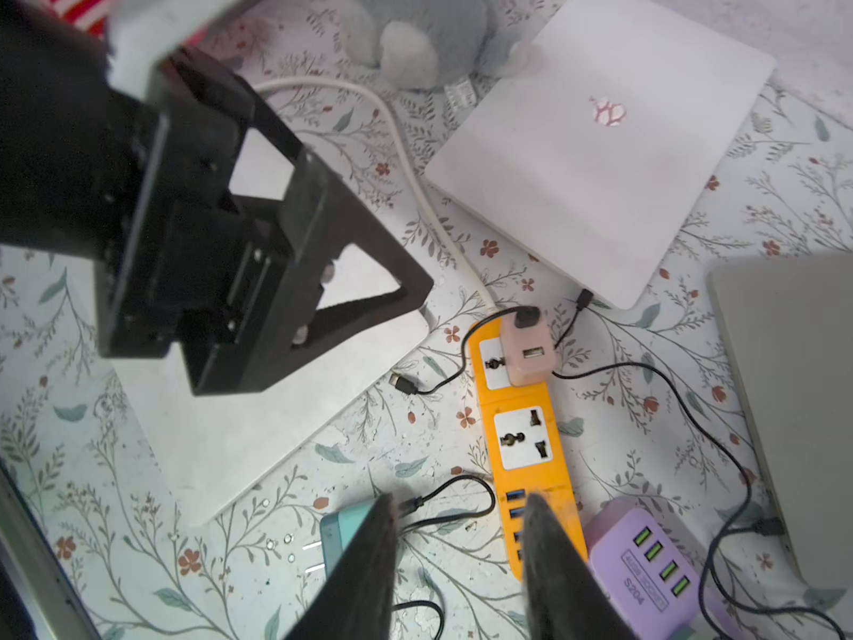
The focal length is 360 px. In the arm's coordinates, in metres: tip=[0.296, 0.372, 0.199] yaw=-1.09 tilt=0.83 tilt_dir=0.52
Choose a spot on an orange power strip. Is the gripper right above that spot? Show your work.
Orange power strip: pixel (523, 436)
Spot straight below the gripper: (471, 481)
Error right in the image: about 0.034 m
Error up in the image: about 0.027 m
Image right, in the arm's axes = (cos(yaw), sin(yaw)) = (cos(-1.09), sin(-1.09)) = (0.462, -0.887)
Image up, in the arm's axes = (-sin(yaw), cos(yaw)) = (0.887, 0.462)
Move = error right * image right + error up * image up = 0.034 * (0.462, -0.887) + 0.027 * (0.887, 0.462) = (0.040, -0.018) m
New position = tip + move = (0.296, 0.372) + (0.040, -0.018) = (0.336, 0.354) m
Distance to move = sqrt(0.040^2 + (-0.018)^2) = 0.044 m
Lined up (within 0.02 m)? 0.044 >= 0.02, so no
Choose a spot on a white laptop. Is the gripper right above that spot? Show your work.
White laptop: pixel (583, 156)
Spot straight below the gripper: (471, 481)
Error right in the image: about 0.103 m
Error up in the image: about 0.256 m
Image right, in the arm's axes = (cos(yaw), sin(yaw)) = (cos(-1.09), sin(-1.09)) = (0.462, -0.887)
Image up, in the arm's axes = (-sin(yaw), cos(yaw)) = (0.887, 0.462)
Move = error right * image right + error up * image up = 0.103 * (0.462, -0.887) + 0.256 * (0.887, 0.462) = (0.275, 0.027) m
New position = tip + move = (0.296, 0.372) + (0.275, 0.027) = (0.571, 0.399) m
Distance to move = sqrt(0.275^2 + 0.027^2) = 0.276 m
Lined up (within 0.02 m)? 0.276 >= 0.02, so no
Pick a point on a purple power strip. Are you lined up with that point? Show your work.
Purple power strip: pixel (647, 578)
Spot straight below the gripper: (471, 481)
Error right in the image: about 0.107 m
Error up in the image: about -0.049 m
Image right, in the arm's axes = (cos(yaw), sin(yaw)) = (cos(-1.09), sin(-1.09)) = (0.462, -0.887)
Image up, in the arm's axes = (-sin(yaw), cos(yaw)) = (0.887, 0.462)
Move = error right * image right + error up * image up = 0.107 * (0.462, -0.887) + (-0.049) * (0.887, 0.462) = (0.006, -0.118) m
New position = tip + move = (0.296, 0.372) + (0.006, -0.118) = (0.302, 0.254) m
Distance to move = sqrt(0.006^2 + (-0.118)^2) = 0.118 m
Lined up (within 0.02 m)? 0.118 >= 0.02, so no
